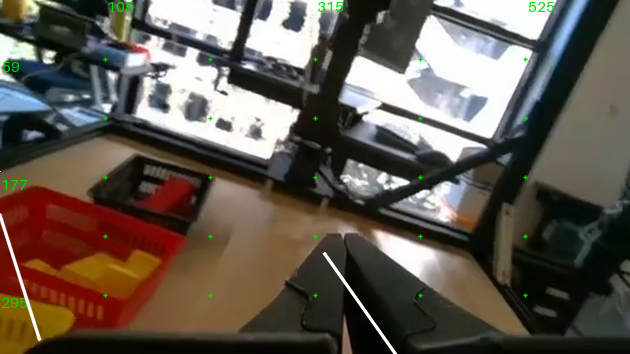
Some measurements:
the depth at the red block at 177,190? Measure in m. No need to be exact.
0.5
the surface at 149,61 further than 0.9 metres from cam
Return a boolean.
true
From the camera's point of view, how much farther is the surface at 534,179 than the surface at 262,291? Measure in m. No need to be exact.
2.6
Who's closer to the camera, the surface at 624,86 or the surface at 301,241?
surface at 301,241
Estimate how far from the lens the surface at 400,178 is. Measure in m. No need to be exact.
1.2
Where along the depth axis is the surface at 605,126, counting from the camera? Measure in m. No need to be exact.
2.9
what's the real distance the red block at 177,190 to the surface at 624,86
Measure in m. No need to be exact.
3.3
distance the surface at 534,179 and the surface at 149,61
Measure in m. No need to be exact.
2.8
